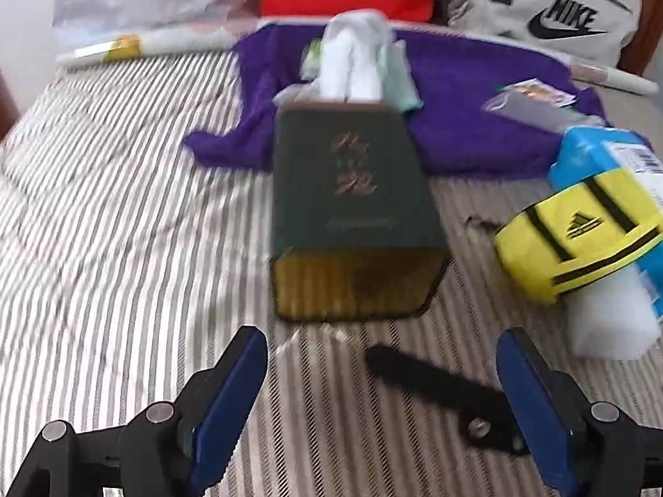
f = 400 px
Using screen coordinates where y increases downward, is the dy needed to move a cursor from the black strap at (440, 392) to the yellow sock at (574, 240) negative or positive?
negative
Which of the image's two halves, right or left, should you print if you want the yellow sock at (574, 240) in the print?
right
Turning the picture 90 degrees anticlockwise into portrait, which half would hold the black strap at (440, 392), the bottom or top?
top
